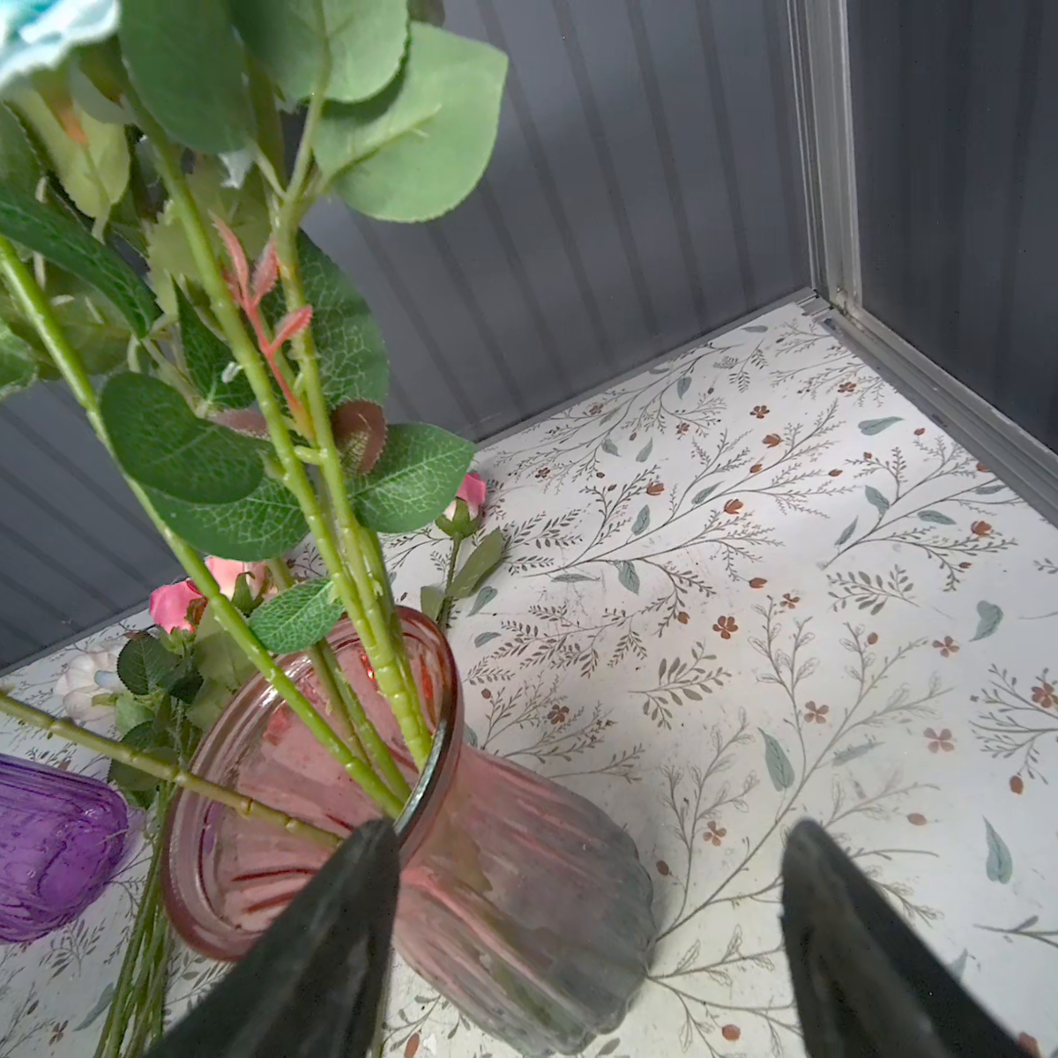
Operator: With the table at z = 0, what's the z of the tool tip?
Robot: 251 mm
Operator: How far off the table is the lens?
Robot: 347 mm
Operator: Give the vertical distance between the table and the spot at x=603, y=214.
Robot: 144 mm
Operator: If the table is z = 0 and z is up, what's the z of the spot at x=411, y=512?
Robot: 250 mm
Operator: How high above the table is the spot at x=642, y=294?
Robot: 56 mm
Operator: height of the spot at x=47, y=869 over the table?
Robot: 44 mm
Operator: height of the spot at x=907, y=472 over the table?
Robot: 0 mm
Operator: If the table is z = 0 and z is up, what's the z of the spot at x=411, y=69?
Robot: 338 mm
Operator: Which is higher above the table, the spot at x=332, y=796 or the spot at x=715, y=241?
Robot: The spot at x=332, y=796
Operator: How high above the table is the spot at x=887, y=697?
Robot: 0 mm
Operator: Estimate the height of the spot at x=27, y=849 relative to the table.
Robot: 64 mm
